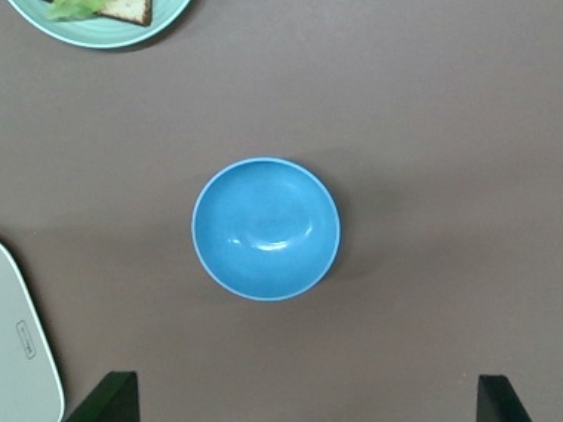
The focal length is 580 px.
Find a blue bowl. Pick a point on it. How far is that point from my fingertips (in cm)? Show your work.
Where the fingertips would meet: pixel (310, 387), depth: about 16.4 cm
Blue bowl: pixel (267, 228), depth: about 56.7 cm
Ahead = object depth - fingertip depth = 56.7 - 16.4 = 40.3 cm
Right of the fingertips: about -6.8 cm
Down from the fingertips: about -0.5 cm
Straight-line distance = sqrt(ahead^2 + right^2 + down^2) = sqrt(40.3^2 + (-6.8)^2 + (-0.5)^2) = 40.9 cm
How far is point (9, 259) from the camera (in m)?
0.561
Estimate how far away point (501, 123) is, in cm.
56.1
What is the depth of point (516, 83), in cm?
55.5
